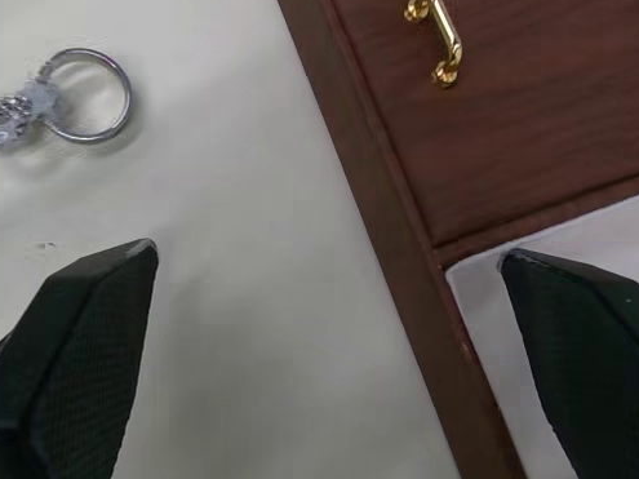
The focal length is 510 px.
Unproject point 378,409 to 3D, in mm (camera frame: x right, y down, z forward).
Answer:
(13, 38, 115)

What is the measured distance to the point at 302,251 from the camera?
12.0 centimetres

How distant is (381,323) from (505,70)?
61 mm

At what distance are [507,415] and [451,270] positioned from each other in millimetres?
46

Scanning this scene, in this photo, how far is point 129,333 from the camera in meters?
0.08

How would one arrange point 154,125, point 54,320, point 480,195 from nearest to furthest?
point 54,320 → point 480,195 → point 154,125

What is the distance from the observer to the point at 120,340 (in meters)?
0.08

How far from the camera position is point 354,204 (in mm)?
124

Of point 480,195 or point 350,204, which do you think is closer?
point 480,195

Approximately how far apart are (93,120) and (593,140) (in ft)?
0.36

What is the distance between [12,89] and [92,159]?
0.03m

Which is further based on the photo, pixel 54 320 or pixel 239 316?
pixel 239 316

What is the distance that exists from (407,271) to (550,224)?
29 millimetres

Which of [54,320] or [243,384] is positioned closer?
[54,320]

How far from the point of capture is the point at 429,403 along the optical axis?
0.12 meters

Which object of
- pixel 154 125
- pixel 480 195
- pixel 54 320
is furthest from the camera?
pixel 154 125

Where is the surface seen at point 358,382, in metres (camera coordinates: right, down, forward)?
(0.008, 0.032, 0.115)

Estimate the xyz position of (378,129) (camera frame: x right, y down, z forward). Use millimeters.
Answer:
(11, -22, 99)

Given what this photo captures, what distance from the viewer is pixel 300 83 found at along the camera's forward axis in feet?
0.42

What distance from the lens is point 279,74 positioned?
0.420 ft

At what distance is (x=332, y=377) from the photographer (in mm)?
114

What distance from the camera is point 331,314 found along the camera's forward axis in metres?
0.12
